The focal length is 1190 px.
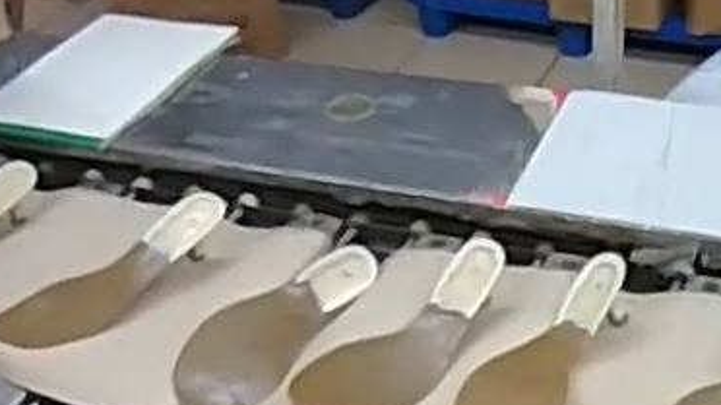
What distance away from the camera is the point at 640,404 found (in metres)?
0.936

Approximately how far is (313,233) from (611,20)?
16.76 inches

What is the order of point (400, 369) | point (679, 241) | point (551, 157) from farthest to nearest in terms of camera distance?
1. point (551, 157)
2. point (679, 241)
3. point (400, 369)

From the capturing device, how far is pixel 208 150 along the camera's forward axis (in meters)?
1.337

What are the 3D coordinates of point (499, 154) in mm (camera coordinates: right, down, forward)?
(145, -51, 1238)

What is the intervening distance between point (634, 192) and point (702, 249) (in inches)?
3.68

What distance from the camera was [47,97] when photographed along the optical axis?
1460 mm

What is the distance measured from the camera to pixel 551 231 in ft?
3.710

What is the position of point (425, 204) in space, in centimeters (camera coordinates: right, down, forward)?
(6.7, 0.2, 122.7)

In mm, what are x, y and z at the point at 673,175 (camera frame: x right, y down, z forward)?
(309, -27, 1154)

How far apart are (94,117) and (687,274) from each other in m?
0.715

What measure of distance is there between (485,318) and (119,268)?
0.360 metres

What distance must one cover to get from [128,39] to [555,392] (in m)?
0.844

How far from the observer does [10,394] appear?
1.040 metres

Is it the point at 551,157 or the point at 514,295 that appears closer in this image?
the point at 514,295

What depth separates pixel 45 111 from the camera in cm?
143.0

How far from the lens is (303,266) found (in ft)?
3.704

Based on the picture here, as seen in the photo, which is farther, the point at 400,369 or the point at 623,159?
the point at 623,159

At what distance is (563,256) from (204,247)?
36.1 centimetres

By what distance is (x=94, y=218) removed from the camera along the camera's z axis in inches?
50.89

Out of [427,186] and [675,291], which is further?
[427,186]

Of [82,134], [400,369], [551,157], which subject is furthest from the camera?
[82,134]

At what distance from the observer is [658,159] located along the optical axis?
1.184 m
